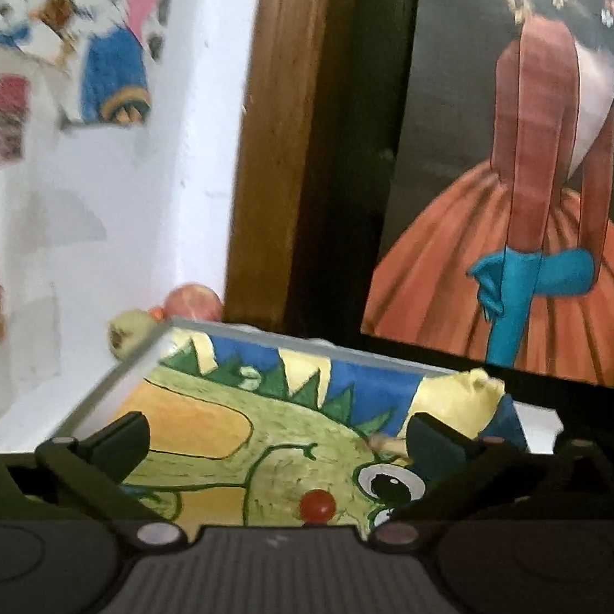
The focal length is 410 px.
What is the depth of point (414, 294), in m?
0.675
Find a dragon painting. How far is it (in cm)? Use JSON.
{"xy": [220, 431], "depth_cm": 32.4}
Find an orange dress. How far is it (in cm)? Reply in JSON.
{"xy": [538, 211], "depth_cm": 56.1}
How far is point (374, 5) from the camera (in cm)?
49.2
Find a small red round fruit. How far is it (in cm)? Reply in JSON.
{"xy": [318, 505], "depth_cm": 24.3}
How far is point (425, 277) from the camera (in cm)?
65.9
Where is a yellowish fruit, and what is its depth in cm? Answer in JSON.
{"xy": [129, 329], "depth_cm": 38.0}
